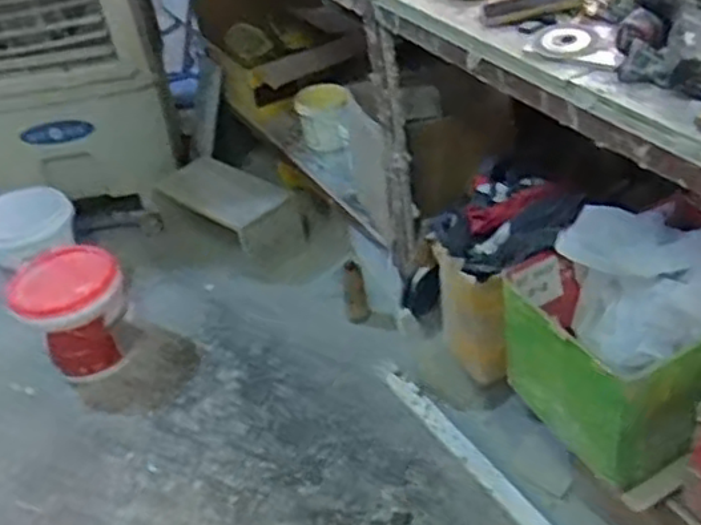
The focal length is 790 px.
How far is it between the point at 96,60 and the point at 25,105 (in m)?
0.28

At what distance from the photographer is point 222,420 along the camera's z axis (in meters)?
2.08

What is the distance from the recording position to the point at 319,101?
2.43 metres

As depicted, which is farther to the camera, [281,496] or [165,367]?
[165,367]

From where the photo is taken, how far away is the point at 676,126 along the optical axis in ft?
3.16

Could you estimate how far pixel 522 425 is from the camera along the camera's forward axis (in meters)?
1.85

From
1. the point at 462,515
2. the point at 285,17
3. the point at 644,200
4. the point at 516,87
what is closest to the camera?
the point at 516,87

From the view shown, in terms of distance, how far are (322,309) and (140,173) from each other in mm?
937

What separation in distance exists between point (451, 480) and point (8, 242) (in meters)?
1.60

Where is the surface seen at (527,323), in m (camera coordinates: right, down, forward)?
(0.311, 0.108, 1.360)

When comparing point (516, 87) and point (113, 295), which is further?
point (113, 295)

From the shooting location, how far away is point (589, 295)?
1.47 meters

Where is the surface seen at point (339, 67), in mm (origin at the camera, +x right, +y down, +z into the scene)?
(-30, -611, 2471)

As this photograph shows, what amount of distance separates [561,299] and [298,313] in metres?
1.06

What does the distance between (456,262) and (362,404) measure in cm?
64.8

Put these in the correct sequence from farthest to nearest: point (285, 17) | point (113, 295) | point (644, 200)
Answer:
1. point (285, 17)
2. point (113, 295)
3. point (644, 200)

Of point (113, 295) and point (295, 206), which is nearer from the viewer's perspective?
point (113, 295)

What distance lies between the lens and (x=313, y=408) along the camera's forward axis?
208.1cm

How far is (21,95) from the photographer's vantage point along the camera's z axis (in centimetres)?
260.7

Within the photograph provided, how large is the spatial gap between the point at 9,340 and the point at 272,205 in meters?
0.86

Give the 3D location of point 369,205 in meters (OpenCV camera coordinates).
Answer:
(0.052, -0.153, 2.109)

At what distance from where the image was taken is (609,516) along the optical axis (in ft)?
5.45

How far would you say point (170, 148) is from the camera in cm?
283.6
